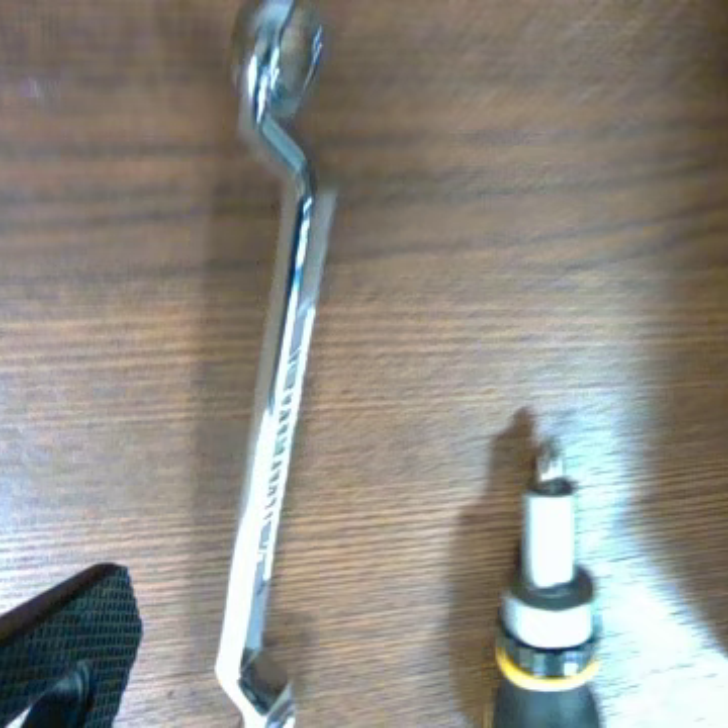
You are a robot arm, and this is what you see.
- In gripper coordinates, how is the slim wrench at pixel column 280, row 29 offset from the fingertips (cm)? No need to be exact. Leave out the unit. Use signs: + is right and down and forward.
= -3, -7, 5
